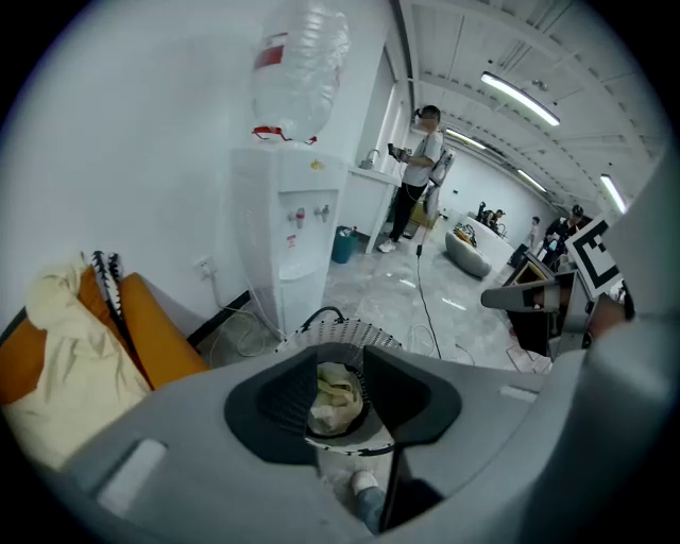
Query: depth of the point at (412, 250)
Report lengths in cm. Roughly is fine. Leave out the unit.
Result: 204
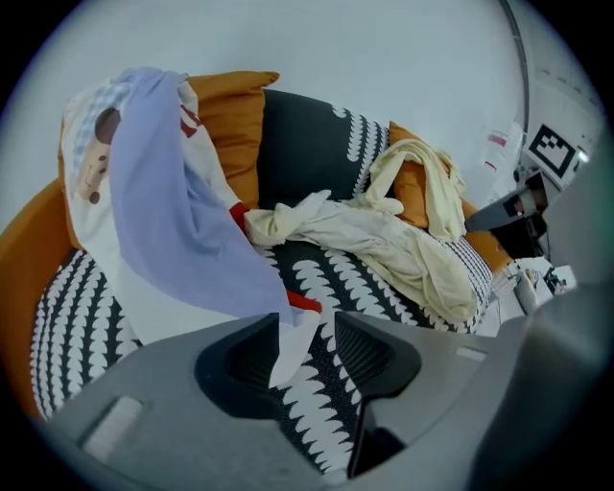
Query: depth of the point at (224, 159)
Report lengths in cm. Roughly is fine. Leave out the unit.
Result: 20
